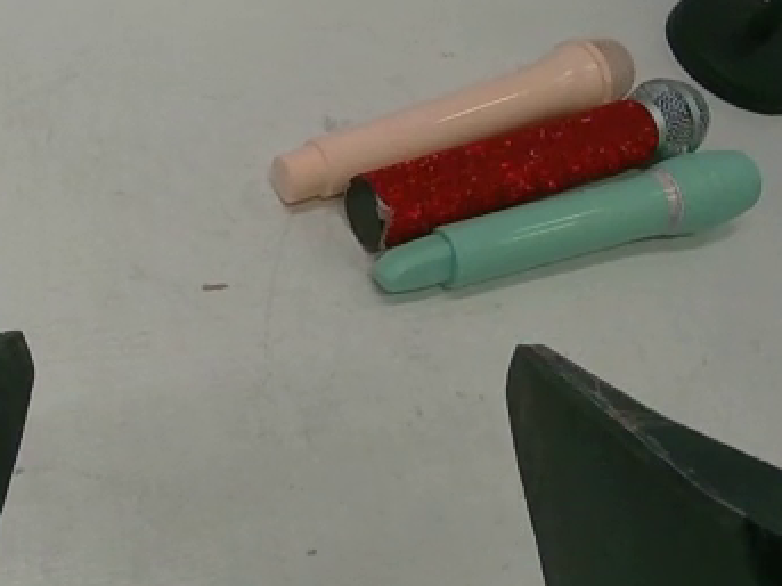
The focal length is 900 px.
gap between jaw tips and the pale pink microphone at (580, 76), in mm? 414 millimetres
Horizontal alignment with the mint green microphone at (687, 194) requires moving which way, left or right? right
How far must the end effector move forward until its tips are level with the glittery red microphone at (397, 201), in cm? 21.8 centimetres
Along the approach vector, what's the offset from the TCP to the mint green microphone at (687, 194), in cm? 25.2 centimetres
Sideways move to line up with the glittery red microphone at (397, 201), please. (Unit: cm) 5.2 centimetres right
